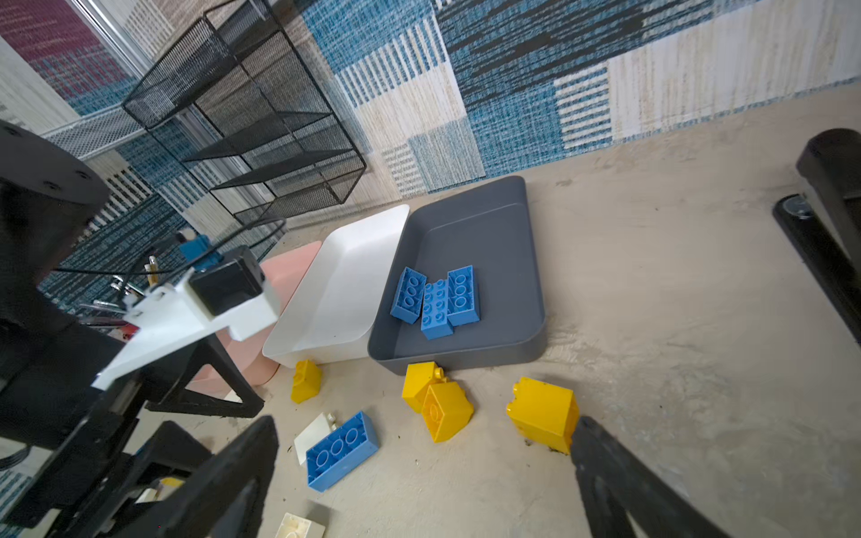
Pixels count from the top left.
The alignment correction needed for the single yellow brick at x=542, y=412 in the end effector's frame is 85 millimetres to the right and 96 millimetres down.
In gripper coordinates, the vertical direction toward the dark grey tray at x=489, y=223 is down.
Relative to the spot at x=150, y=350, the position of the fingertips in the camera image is lower.
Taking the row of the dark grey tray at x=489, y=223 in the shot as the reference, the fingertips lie below it.
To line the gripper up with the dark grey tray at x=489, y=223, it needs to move 99 millimetres to the right.
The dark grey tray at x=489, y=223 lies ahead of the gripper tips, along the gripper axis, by 364 millimetres.
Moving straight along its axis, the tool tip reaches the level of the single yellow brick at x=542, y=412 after 86 millimetres.
